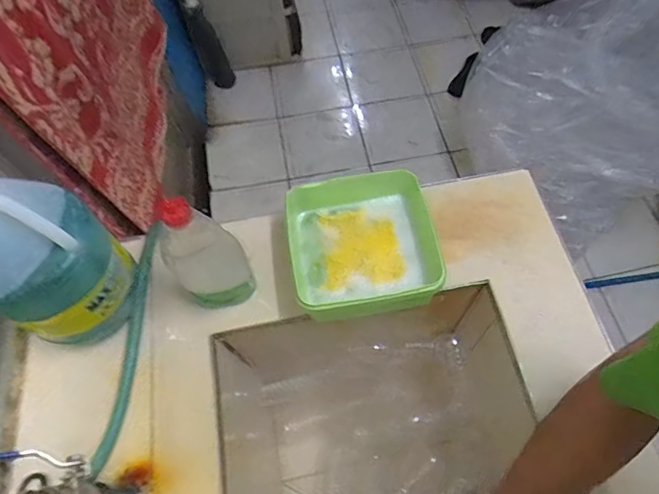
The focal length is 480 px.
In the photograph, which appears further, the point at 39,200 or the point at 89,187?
the point at 89,187

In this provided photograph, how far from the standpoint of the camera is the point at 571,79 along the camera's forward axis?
1.53m

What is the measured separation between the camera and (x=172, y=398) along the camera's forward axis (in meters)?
0.65

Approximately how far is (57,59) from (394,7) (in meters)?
2.14

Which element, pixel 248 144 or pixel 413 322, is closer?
pixel 413 322

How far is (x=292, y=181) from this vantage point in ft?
6.41

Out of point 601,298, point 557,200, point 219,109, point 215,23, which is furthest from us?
point 219,109

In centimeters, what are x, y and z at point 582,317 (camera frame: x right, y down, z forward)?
(35.5, 9.8, 64.7)

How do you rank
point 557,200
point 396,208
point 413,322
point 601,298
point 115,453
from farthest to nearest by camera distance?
point 601,298, point 557,200, point 413,322, point 396,208, point 115,453

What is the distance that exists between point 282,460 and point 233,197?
1.22 meters

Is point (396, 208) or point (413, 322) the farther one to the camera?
point (413, 322)

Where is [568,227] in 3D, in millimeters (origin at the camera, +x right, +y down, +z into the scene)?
(739, -62, 1428)

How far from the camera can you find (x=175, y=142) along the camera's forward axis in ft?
6.10

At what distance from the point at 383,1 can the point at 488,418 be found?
2293 millimetres

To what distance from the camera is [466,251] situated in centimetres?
70.8

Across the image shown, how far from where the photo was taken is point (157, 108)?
1.44 m

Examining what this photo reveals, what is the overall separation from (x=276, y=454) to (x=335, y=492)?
0.13 metres

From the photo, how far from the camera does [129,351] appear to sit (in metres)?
0.64

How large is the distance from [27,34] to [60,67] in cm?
7.9

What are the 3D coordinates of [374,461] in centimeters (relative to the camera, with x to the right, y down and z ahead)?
(8.5, 39.9, 88.7)

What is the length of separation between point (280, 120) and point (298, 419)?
4.929ft

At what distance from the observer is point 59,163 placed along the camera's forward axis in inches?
31.22

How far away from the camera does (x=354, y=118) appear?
2.14 m
